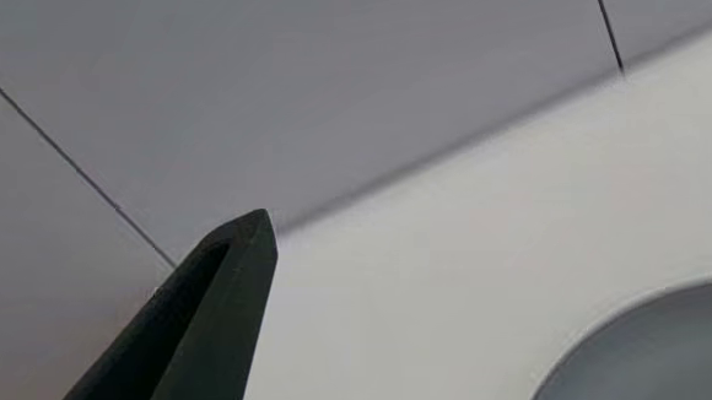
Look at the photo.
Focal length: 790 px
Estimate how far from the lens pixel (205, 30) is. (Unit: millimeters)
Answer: 570 mm
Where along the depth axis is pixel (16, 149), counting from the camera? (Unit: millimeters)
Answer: 609 mm
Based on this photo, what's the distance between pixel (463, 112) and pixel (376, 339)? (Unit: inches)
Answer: 7.8 in
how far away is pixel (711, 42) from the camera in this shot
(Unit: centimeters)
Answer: 59.4 cm
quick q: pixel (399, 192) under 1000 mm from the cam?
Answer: Yes
